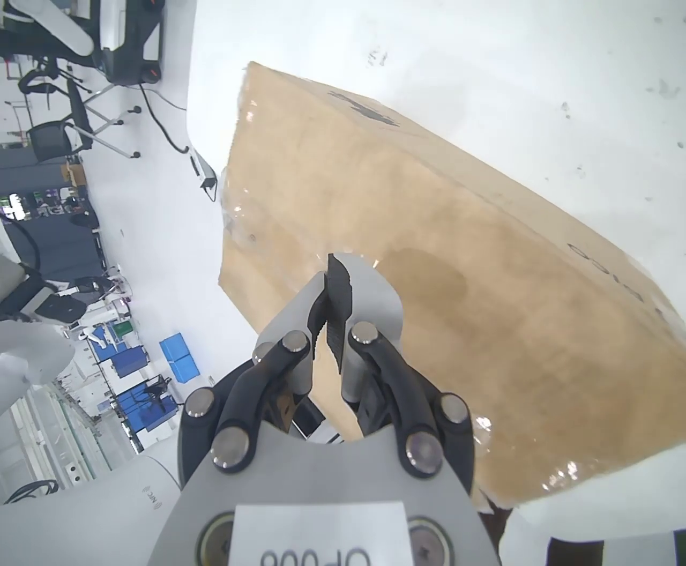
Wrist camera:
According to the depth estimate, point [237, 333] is 2.15m from the camera.
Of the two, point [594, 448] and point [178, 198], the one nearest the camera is point [594, 448].
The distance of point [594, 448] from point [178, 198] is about 2.46m.
